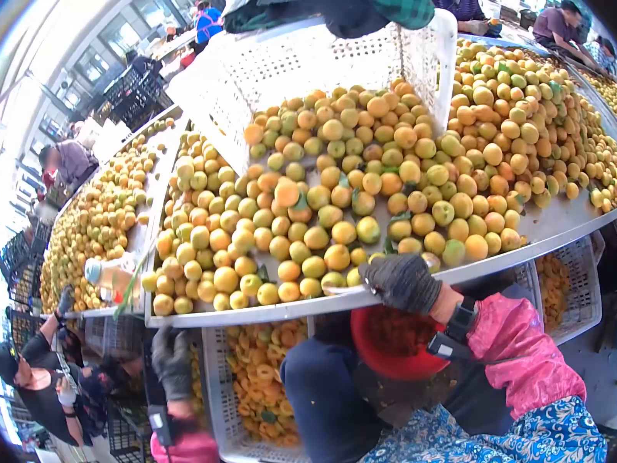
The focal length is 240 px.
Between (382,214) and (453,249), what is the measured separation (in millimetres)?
169

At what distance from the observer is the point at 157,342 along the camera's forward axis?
336mm

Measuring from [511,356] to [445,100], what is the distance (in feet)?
1.627

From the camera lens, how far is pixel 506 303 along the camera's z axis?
0.226 m

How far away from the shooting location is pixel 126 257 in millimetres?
637

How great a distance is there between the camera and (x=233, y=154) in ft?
1.798

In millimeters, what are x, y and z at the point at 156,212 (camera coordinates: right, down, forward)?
(-476, -66, 635)

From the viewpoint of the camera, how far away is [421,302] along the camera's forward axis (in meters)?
0.304

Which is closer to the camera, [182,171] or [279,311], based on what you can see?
[279,311]

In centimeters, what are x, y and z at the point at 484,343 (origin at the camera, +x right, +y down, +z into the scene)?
(23.9, 14.7, 22.9)

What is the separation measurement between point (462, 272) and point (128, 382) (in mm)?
1343

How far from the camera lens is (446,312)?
0.292m

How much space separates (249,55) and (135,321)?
1407 millimetres

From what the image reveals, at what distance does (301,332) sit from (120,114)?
261.3cm

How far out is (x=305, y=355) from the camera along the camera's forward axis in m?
0.347

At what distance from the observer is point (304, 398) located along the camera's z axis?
0.319 meters

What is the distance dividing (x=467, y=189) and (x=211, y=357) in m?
0.811

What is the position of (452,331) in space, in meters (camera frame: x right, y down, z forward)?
(0.212, 0.143, 0.280)

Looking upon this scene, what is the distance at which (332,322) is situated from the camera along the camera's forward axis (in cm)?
55.1
